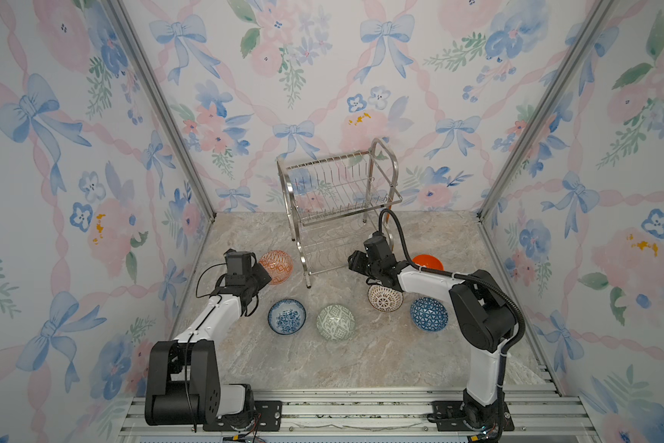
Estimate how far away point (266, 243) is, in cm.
112.5
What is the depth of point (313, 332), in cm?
90.1
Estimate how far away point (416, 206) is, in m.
1.229
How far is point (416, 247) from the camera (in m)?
1.124
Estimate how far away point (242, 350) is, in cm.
87.1
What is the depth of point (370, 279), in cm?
87.3
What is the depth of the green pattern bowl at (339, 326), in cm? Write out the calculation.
Physical size ≈ 11.1 cm
Endpoints: (339, 308), (339, 345)
Apparent size = 345 - 308 = 37 px
Focal length ≈ 280 px
Distance from the camera = focal length · physical size / apparent size = 280 · 11.1 / 37 = 84.0 cm
